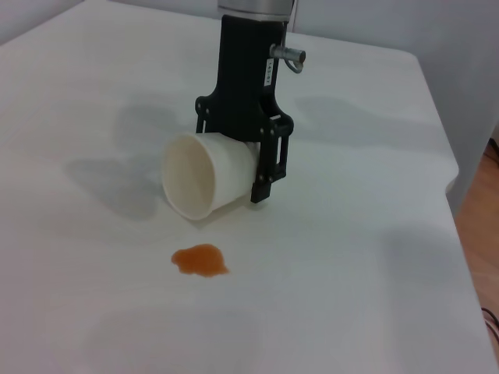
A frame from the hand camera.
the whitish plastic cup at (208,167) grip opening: 3.0 inches.
